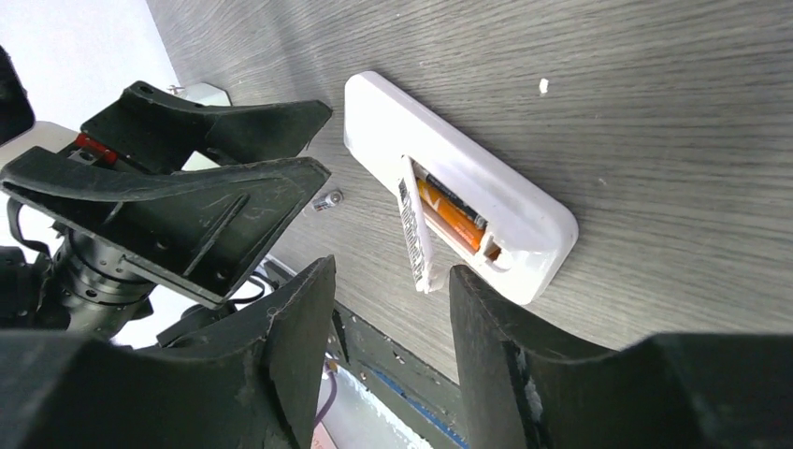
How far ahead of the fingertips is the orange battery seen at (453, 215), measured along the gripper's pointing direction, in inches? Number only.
1.2
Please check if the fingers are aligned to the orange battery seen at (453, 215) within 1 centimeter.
No.
